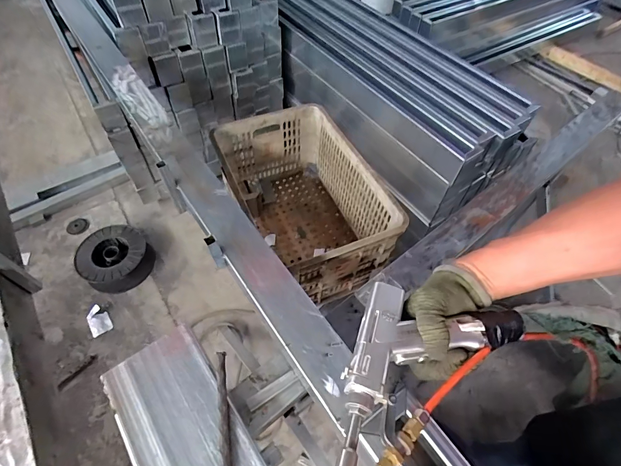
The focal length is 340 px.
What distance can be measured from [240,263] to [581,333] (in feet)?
1.635

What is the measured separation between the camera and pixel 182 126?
133.4cm

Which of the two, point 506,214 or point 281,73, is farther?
point 281,73

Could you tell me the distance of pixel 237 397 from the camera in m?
0.566

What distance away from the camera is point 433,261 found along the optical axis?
2.406 ft

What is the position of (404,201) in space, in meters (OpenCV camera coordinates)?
(0.318, -0.107, 1.153)

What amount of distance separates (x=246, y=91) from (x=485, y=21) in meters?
1.428

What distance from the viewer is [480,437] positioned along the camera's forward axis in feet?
3.795

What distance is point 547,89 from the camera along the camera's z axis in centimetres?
212.5

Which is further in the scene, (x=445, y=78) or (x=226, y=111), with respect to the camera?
(x=226, y=111)

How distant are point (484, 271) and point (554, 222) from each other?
9.2 cm

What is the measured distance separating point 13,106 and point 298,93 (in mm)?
1540

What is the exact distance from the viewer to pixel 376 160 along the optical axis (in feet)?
4.393

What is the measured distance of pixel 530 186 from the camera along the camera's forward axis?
88.1 cm

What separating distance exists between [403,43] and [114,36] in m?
0.937

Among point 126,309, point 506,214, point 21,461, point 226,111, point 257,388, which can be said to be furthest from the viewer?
point 226,111

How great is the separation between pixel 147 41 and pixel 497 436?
174.0cm

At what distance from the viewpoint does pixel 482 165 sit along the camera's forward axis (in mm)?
1063

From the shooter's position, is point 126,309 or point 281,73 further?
point 281,73

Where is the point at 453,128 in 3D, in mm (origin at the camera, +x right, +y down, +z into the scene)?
(403, -297, 961)

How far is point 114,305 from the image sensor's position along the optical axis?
4.217 ft

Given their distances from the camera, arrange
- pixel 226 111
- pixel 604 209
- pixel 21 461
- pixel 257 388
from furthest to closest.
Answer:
pixel 226 111
pixel 257 388
pixel 21 461
pixel 604 209

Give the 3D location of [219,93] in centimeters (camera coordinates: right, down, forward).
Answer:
(-35.7, -54.5, 132.6)
